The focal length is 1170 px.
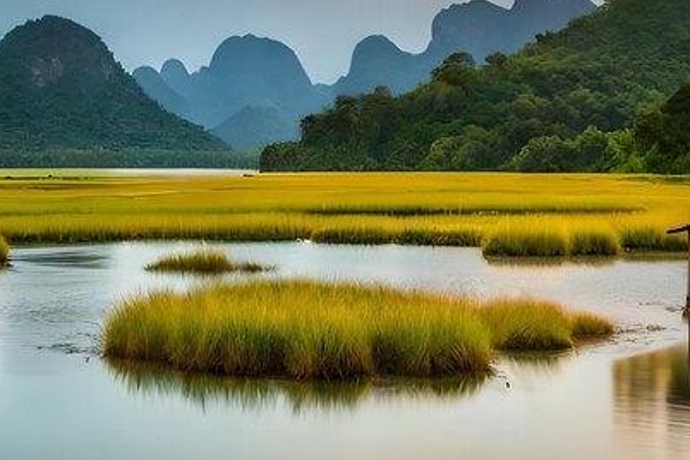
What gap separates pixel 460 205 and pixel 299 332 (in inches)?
1866

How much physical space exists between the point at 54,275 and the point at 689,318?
67.8ft

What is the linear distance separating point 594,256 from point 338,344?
2574 cm

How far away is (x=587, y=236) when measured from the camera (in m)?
43.7

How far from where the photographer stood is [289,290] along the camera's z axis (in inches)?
940

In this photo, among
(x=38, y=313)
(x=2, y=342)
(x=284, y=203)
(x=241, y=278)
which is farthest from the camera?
(x=284, y=203)

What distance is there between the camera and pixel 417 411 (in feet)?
53.9

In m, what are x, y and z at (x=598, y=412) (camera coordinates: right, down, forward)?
(3.59, 2.59, 16.39)

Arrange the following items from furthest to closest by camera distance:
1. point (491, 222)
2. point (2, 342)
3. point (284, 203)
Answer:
point (284, 203) → point (491, 222) → point (2, 342)

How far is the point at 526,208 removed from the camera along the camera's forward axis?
63.0 m

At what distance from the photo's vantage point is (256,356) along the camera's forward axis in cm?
1894

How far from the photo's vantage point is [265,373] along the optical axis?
18.8m

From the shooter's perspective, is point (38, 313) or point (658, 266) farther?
point (658, 266)

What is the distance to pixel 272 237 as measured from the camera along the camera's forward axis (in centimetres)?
5334

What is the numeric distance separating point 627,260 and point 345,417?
27254 mm

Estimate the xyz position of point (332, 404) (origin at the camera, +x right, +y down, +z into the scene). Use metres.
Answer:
(-0.18, 2.52, 16.89)

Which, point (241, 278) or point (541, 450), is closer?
point (541, 450)

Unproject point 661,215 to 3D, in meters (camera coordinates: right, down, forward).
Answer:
(14.51, -0.67, 52.82)

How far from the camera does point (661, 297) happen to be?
99.2 feet

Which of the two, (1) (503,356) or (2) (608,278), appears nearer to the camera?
(1) (503,356)

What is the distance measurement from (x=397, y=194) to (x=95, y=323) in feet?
174

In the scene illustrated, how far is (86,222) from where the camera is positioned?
55952 millimetres

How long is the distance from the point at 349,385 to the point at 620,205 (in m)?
47.7
